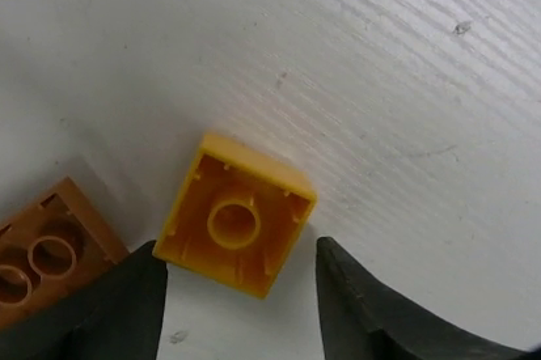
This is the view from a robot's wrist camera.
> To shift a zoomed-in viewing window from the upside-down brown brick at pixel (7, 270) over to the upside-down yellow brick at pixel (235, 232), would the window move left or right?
right
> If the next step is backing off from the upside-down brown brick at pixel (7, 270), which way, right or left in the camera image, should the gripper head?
right
